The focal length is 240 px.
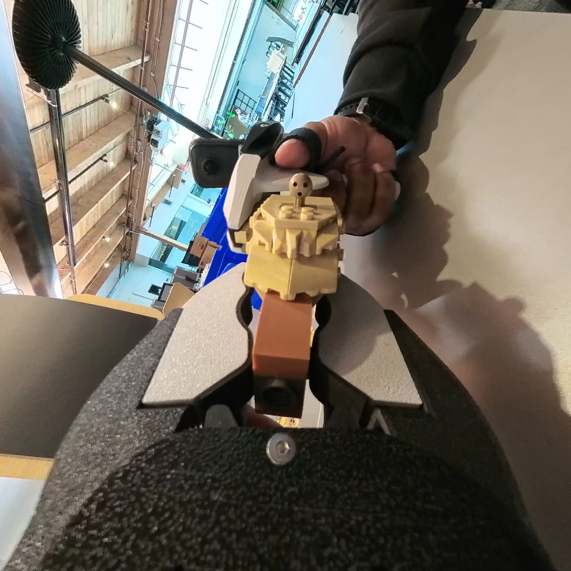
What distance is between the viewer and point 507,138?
16.0cm

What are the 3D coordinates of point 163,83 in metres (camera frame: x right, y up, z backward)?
(-2.406, 3.987, -4.734)

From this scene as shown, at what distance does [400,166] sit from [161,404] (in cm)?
28.2

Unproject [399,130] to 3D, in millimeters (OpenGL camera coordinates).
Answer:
(100, 136, -211)

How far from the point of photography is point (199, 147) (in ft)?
0.756

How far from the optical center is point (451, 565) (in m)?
0.036

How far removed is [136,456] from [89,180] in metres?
6.188

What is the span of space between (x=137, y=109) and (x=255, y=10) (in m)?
3.001

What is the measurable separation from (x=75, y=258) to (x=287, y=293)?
19.361 ft

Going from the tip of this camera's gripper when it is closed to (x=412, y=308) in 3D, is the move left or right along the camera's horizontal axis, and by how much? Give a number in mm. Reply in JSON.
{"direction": "right", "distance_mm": 93}

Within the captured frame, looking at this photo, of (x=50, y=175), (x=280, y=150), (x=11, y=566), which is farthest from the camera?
(x=50, y=175)

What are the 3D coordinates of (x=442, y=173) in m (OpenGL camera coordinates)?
(0.129, 0.092, -0.197)

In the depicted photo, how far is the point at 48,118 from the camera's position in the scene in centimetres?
320.1

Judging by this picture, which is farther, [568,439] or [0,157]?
[0,157]

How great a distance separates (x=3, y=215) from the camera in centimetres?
246.3

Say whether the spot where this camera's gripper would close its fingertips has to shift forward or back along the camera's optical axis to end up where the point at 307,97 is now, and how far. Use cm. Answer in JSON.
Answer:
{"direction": "forward", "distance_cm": 85.6}

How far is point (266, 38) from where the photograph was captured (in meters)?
4.769

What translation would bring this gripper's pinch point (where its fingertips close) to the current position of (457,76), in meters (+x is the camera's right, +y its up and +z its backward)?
(0.162, 0.186, -0.082)

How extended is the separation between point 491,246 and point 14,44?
5.775ft

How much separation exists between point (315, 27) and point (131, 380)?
15.345 ft

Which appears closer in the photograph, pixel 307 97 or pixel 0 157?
pixel 307 97

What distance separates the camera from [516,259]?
5.10 inches

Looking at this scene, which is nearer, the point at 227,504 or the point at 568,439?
the point at 227,504

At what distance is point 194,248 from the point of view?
2851 mm

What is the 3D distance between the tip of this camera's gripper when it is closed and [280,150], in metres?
0.080

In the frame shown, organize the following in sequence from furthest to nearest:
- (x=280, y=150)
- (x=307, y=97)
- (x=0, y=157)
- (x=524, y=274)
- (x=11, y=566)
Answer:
(x=0, y=157) → (x=307, y=97) → (x=280, y=150) → (x=524, y=274) → (x=11, y=566)

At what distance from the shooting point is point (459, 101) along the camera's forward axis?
21.1cm
